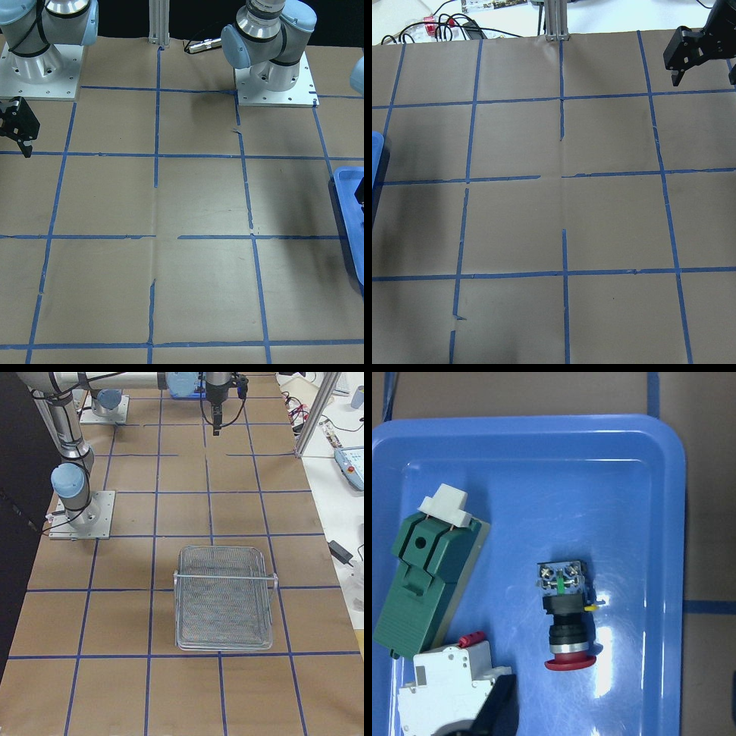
gap fingertips the button seen at column 564, row 615: 106 millimeters.
gripper centering move for the blue tray seen at column 669, row 523: Right 40 millimeters and up 70 millimeters.
axial distance tip to the blue tray seen at column 669, row 523: 97 millimeters.
the green-and-white block seen at column 427, row 576 horizontal side vs hand: Left.
the green-and-white block seen at column 427, row 576 camera depth: 268 millimeters.
